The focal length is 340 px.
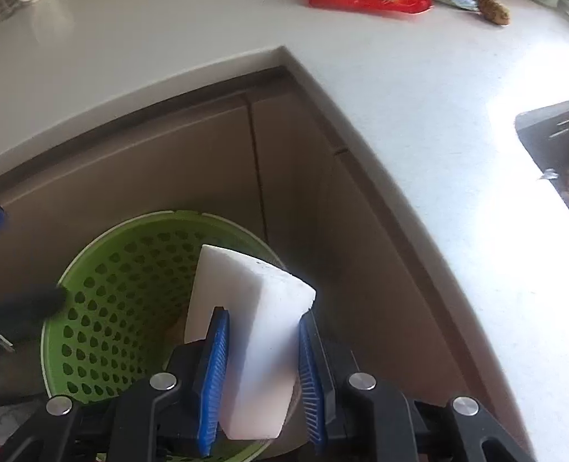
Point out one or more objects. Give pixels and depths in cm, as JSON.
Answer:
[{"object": "white foam block", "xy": [251, 343], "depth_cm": 10.4}, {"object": "white L-shaped counter", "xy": [401, 100], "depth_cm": 19.9}, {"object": "green perforated trash basket", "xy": [111, 310], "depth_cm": 38.1}, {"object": "brown food scrap", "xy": [494, 11], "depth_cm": 26.2}]

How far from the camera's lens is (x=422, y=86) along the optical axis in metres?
0.207

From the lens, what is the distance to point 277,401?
0.109 meters

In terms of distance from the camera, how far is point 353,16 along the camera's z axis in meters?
0.258

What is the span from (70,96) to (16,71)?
0.471 ft

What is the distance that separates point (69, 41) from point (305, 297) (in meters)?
0.362

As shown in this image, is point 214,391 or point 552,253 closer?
point 214,391

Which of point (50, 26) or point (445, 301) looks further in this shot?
point (50, 26)

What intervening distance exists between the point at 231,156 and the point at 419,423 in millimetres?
295

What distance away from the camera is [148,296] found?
1.429 feet

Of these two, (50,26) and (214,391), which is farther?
(50,26)

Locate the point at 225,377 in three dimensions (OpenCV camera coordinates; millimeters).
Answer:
(-20, 51, 110)

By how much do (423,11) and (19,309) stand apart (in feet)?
1.178

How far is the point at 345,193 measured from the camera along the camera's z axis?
0.259m

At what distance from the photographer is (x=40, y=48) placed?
0.277 metres

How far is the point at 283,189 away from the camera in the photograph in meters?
0.400

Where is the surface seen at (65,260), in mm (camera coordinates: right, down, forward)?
(-253, 35, 338)

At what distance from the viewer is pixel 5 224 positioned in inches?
9.83
